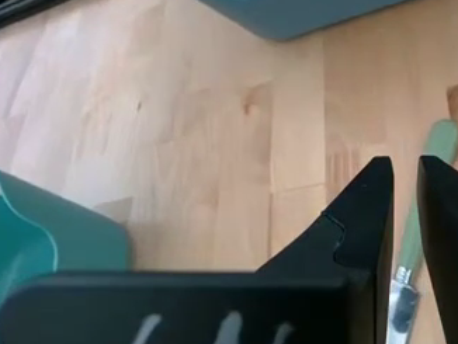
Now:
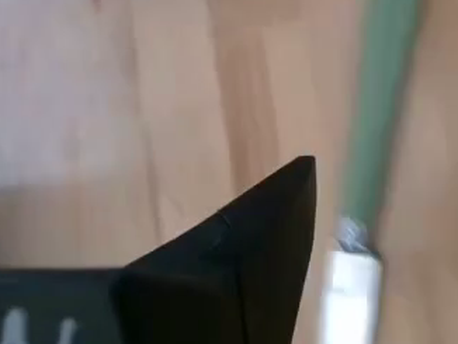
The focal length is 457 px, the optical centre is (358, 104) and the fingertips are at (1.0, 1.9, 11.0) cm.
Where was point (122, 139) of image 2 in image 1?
[252, 199]
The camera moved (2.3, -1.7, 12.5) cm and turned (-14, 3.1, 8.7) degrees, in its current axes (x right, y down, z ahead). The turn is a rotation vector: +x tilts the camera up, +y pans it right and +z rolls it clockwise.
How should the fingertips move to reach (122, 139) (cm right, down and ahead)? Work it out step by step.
Match in image 1: (252, 199)
Lens distortion: small
Corrected for the turn = (252, 199) rotated by (14, -3.1, -8.7) degrees = (236, 103)
Shift in x = 236 − 122 = 114 px
Pixels from centre = 236 − 358 = -122 px
Depth = (focal length × move right − pixels from centre × move ahead) ÷ shift = (457 × 2.3 − (-122) × 12.5) ÷ 114 = (1051.1 − (-1525)) ÷ 114 = 2576.1 ÷ 114 = 22.6 cm
Right of the camera = (x − centre x) × depth ÷ focal length = (122 − 358) × 22.6 ÷ 457 = -11.7 cm
Down from the camera = (y − centre y) × depth ÷ focal length = (139 − 104) × 22.6 ÷ 457 = 1.7 cm
From the fingertips = (right, down, depth) − fingertips = (-11.7, 1.7, 22.6) − (1.0, 1.9, 11.0) = (-12.7, -0.2, 11.6) cm
Would the fingertips close on that exact spot? no
